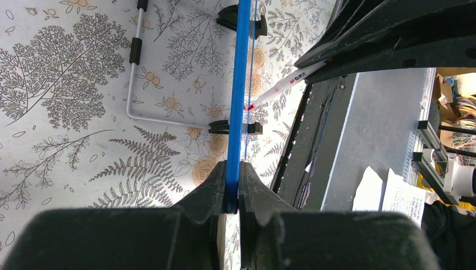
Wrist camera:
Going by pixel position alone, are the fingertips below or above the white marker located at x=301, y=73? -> below
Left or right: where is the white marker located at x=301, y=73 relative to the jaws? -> right
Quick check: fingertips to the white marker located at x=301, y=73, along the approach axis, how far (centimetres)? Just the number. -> 9.4
